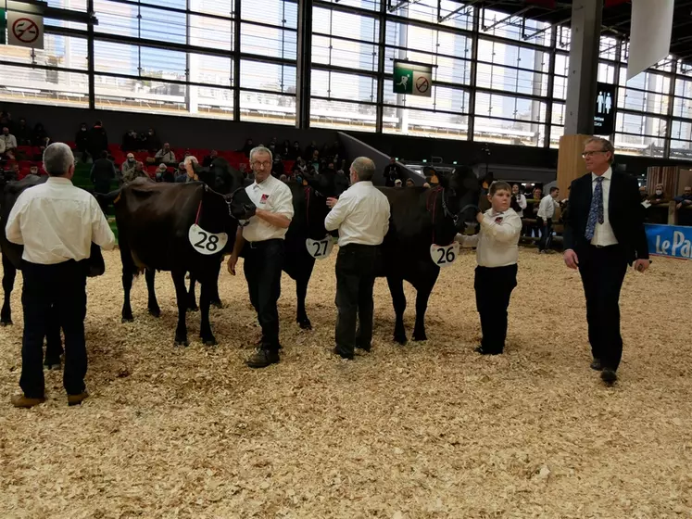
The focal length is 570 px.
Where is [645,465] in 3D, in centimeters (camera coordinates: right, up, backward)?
(164, -113, -313)

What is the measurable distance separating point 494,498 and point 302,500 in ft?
3.05

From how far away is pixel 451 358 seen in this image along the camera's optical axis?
4.83 m

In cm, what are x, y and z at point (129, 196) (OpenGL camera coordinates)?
(-215, 63, -567)

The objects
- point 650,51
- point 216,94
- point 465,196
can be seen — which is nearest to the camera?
point 465,196

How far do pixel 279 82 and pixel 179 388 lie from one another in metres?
19.3

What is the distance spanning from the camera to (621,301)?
7.73 metres

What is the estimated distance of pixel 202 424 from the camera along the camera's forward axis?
11.4ft

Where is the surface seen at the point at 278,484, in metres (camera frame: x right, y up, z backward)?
(-0.34, -1.11, -2.84)

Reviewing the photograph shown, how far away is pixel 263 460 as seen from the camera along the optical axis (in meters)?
3.07

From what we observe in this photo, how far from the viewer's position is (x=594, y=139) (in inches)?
164

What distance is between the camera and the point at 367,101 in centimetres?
2375

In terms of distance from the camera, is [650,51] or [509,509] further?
[650,51]

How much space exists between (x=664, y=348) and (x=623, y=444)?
248 cm

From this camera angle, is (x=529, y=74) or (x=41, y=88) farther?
(x=529, y=74)

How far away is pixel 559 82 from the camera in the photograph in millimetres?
28266

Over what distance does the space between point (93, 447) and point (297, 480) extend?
120cm

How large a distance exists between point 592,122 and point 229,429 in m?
18.2

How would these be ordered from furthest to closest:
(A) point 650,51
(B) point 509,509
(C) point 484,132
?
(C) point 484,132 > (A) point 650,51 > (B) point 509,509

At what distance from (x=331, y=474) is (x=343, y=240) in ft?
6.57

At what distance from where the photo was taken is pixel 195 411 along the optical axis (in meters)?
3.68

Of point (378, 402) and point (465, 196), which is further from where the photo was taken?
point (465, 196)

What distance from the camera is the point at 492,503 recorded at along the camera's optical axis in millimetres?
2727
